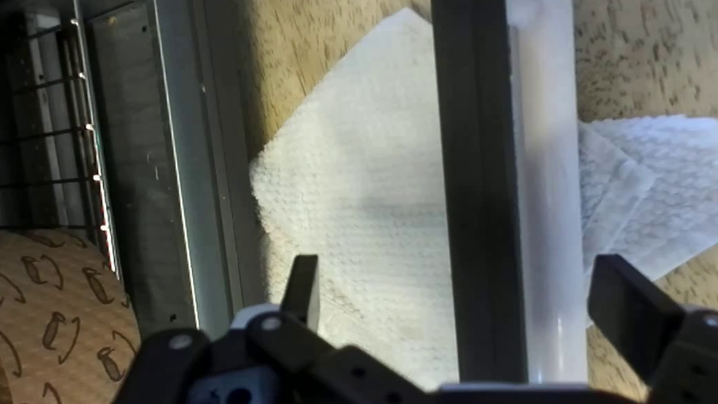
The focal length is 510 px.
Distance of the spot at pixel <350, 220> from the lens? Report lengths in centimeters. About 25.0 centimeters.
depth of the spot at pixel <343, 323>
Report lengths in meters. About 0.261 meters.
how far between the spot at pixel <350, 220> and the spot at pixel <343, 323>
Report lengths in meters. About 0.055 meters.
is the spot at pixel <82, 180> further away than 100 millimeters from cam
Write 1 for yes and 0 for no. 1
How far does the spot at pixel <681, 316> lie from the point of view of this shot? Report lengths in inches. About 4.8 inches.
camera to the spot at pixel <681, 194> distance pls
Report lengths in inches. About 7.2 inches.
